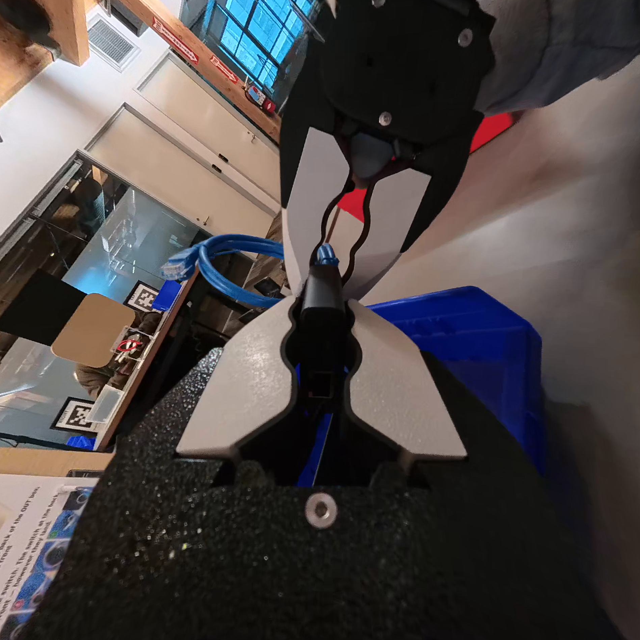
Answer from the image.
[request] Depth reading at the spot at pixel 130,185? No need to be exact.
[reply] About 3.5m.
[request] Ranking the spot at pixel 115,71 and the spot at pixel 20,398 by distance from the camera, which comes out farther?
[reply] The spot at pixel 115,71.
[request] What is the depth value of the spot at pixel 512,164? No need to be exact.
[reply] About 0.3m.
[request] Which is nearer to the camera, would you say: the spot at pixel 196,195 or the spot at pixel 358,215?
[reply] The spot at pixel 358,215.
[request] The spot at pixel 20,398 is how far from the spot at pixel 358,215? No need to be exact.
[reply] About 4.0m.
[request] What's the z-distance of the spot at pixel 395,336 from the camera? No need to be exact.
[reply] About 0.1m.
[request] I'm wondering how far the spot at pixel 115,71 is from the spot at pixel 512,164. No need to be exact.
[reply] About 5.3m.
